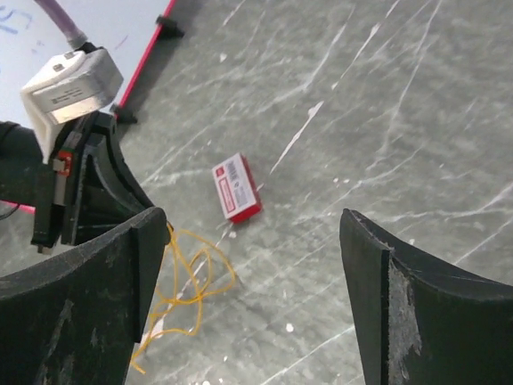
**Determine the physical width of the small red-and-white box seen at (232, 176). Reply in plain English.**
4.3cm

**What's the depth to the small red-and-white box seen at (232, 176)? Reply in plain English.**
About 42.2cm.

